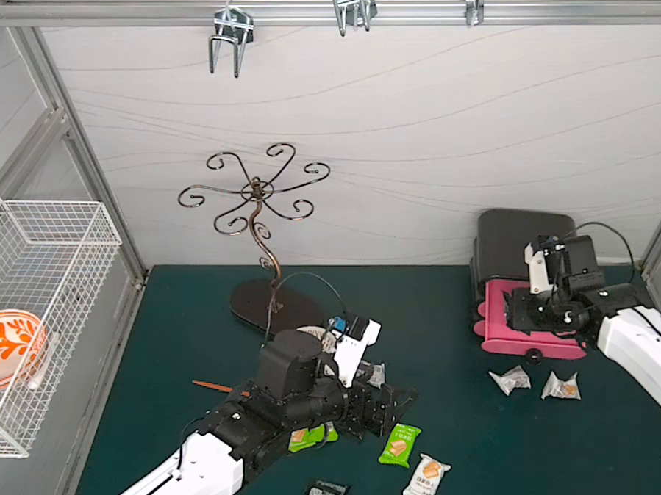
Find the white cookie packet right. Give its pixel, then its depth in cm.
(567, 388), 100.7 cm
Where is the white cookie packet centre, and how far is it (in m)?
(424, 482), 0.899 m
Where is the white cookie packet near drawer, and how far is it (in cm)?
(517, 377), 102.0 cm
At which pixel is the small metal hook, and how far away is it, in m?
(473, 6), 0.804 m
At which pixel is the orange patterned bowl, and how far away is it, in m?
(18, 339), 0.688 m
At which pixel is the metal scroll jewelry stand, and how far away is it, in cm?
(273, 302), 114.5 cm
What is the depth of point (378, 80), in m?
0.943
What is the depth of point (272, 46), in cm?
89.1
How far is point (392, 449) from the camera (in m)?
0.941
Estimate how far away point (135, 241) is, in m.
1.216
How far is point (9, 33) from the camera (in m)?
0.840
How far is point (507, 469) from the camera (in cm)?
94.5
